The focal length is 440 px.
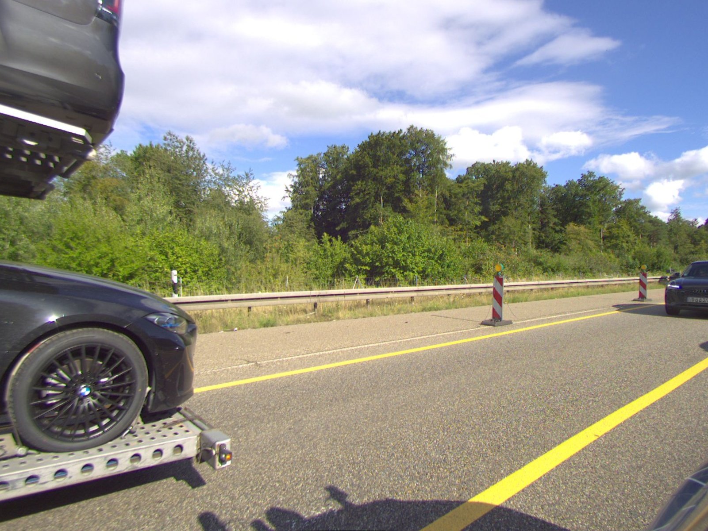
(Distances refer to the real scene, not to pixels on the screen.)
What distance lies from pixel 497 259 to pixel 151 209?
909 inches

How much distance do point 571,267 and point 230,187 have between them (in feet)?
124

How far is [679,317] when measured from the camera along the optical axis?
12.2m

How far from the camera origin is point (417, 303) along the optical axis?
14323mm

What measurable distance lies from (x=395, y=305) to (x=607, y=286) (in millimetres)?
16109

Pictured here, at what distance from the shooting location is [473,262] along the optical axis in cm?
3208

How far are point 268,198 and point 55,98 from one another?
180 ft

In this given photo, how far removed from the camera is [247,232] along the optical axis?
50.0 metres

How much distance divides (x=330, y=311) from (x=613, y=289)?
18.6m

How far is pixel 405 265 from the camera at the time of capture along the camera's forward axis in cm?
2484

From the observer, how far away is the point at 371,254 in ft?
81.7

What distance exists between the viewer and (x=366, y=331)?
31.5ft

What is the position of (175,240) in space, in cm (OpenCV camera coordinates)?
(-781, -103, 1901)

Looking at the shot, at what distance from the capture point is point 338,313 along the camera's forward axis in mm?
11927

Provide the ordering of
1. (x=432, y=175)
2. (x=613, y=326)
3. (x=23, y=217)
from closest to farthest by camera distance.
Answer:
(x=613, y=326) < (x=23, y=217) < (x=432, y=175)

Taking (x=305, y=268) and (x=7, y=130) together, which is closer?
(x=7, y=130)

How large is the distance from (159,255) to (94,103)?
16.9 metres

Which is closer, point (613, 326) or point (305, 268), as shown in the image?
point (613, 326)

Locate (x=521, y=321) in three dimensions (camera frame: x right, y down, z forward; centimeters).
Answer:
(431, 138, 1142)

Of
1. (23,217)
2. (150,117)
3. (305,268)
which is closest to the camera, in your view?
(150,117)

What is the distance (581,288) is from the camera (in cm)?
2196

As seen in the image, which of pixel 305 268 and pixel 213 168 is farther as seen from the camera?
pixel 213 168

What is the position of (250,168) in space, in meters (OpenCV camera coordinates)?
(-12.87, -11.51, 54.00)
